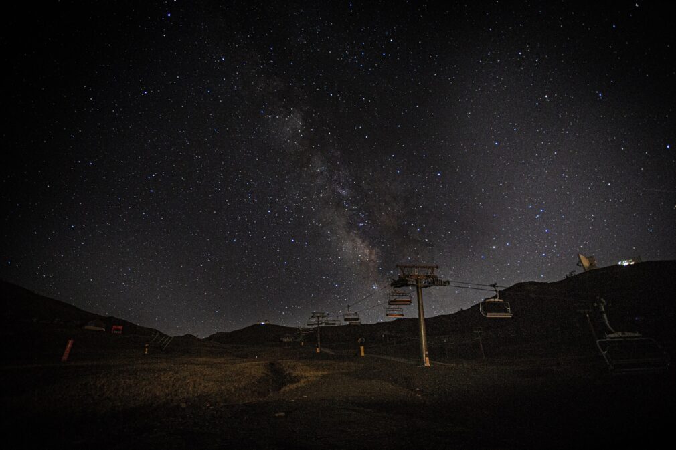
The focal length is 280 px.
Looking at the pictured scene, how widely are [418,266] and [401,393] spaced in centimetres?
1707

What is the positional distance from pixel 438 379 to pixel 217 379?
44.2 feet

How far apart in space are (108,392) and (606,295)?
3269 inches

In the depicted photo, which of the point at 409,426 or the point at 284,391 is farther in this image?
the point at 284,391

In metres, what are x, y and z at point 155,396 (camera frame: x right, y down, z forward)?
(-7.66, 7.20, 11.74)

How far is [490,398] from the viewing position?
12320 millimetres

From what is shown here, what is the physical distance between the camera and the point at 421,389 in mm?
14891

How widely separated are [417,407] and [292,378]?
36.2 feet

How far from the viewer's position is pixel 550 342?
40531 millimetres

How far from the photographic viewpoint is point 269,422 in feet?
28.3

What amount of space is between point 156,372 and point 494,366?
2747 centimetres

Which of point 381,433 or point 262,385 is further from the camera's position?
point 262,385

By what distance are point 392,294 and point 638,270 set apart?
68478 mm

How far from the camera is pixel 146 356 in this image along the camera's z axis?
29469 millimetres

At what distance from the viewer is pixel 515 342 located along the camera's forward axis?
159ft

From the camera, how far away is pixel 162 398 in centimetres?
1175

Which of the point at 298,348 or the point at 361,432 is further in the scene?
the point at 298,348

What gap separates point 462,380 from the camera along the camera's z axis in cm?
1742

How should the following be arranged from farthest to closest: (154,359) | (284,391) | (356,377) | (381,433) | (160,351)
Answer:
(160,351) > (154,359) > (356,377) > (284,391) > (381,433)

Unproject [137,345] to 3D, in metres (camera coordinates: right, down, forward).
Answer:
(-32.72, 19.67, 45.62)

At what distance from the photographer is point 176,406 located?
36.1 ft

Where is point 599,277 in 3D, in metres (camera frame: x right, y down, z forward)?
(63.82, 12.91, 68.25)

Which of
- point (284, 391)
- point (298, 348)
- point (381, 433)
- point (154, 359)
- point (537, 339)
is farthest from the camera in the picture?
point (298, 348)
